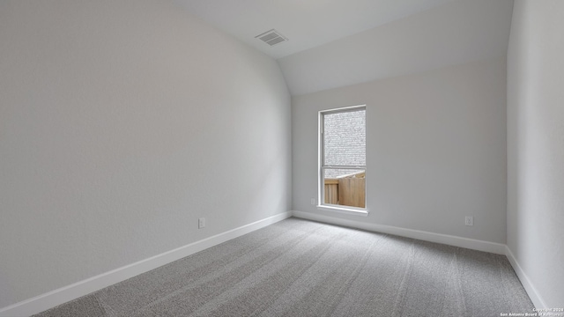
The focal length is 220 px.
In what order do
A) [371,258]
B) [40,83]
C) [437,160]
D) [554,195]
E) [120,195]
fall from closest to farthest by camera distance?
[554,195] < [40,83] < [120,195] < [371,258] < [437,160]

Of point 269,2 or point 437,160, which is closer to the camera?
point 269,2

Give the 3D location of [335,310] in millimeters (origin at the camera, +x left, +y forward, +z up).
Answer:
(-389, 1608, -1108)

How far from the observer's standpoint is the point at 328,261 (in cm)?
237

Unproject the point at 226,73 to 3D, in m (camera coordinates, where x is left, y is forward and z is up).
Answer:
(0.75, 3.01, 1.16)

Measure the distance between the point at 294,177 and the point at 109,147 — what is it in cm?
292

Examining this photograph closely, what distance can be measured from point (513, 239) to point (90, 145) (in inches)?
162

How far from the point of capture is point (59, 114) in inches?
67.5

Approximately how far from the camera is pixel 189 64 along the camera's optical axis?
8.47 feet

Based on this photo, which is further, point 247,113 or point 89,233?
point 247,113

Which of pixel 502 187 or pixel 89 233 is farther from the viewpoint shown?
pixel 502 187

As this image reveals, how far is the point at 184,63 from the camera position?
2.53m

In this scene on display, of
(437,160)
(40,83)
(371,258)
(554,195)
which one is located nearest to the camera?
(554,195)

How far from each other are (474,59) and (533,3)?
1.07 meters

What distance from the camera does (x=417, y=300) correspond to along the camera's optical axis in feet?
5.61

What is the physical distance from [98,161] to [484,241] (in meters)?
4.13

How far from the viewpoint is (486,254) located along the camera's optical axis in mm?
2518

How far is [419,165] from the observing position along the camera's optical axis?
3.01 m

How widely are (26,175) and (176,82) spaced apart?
4.80 ft

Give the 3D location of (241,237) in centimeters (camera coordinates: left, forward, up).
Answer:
(58, 312, -112)

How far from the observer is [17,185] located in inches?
60.6

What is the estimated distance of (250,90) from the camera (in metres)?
3.36

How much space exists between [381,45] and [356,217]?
2.53 meters
